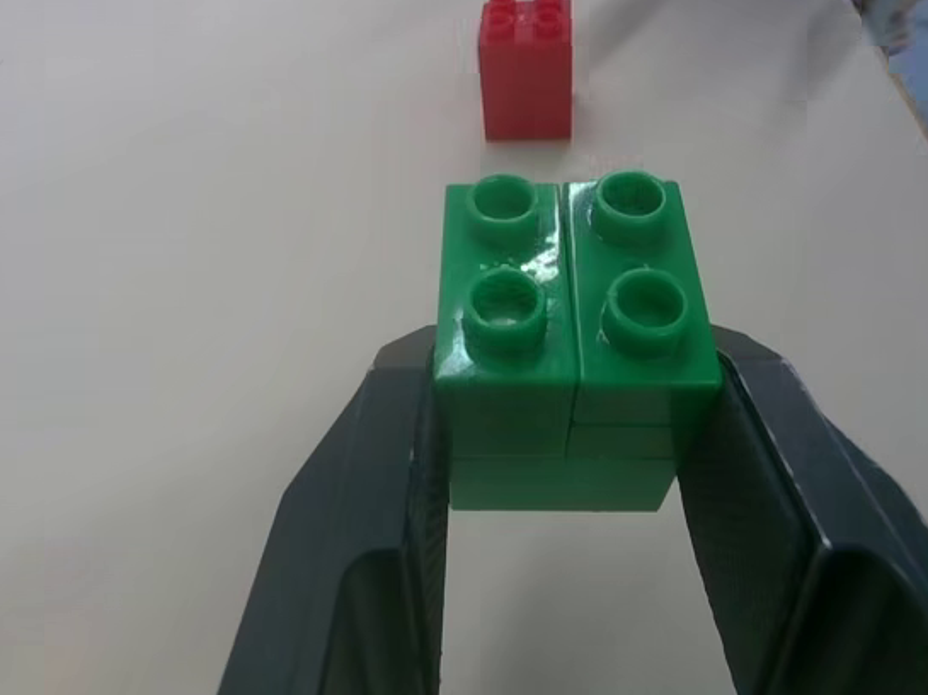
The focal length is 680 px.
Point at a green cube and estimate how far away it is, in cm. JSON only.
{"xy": [504, 341], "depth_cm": 7.6}
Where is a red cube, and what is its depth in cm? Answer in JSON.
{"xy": [523, 45], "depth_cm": 22.5}
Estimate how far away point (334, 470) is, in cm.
6.5
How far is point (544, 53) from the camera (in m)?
0.226
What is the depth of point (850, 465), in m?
0.063
